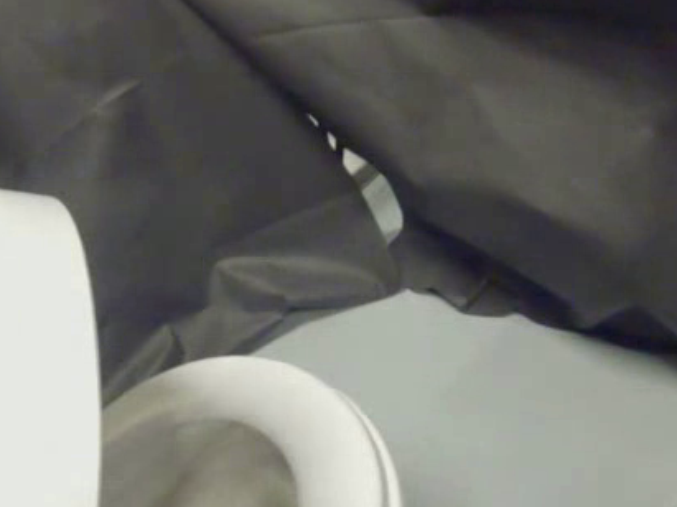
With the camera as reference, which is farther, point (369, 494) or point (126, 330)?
point (126, 330)

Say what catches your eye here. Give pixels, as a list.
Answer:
- pale grey floor [565,441]
- smooth white plastic toilet lid [10,415]

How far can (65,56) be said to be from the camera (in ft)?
2.444

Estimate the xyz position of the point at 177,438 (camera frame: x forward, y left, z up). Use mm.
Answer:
(382, 124, -168)

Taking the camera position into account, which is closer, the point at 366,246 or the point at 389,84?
the point at 389,84

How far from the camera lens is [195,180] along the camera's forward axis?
0.940m

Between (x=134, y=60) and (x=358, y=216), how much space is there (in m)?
0.563

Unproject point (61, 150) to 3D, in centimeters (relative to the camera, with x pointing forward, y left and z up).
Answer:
(79.9, 43.7, 21.8)

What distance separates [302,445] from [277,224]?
76.4 centimetres

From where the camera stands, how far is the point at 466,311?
100.6cm

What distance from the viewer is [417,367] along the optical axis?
3.075 feet

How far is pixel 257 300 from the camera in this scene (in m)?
1.079

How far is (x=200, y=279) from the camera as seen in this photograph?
1.020m

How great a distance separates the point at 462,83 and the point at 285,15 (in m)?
0.245

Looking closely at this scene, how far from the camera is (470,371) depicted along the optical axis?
883 millimetres

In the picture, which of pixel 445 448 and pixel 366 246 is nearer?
pixel 445 448

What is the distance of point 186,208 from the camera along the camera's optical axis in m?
0.953

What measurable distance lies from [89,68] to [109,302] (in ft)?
1.647
